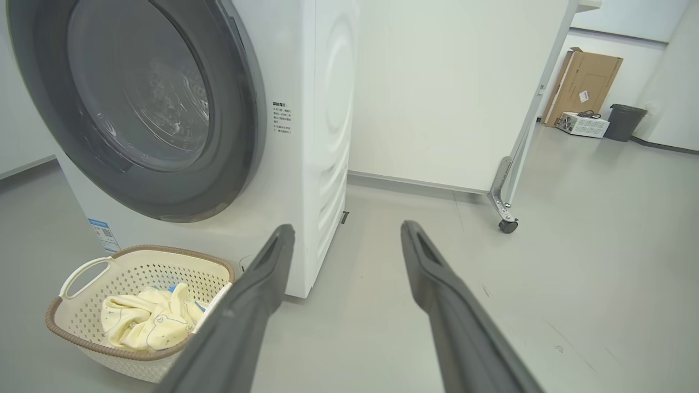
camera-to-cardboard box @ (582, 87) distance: 8.9 feet
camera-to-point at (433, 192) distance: 4.1 feet
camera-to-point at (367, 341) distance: 1.9 feet
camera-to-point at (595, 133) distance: 8.9 feet
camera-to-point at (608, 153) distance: 6.9 feet
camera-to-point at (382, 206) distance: 3.6 feet
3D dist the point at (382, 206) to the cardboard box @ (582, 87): 9.9 feet
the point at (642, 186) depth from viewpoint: 5.1 feet
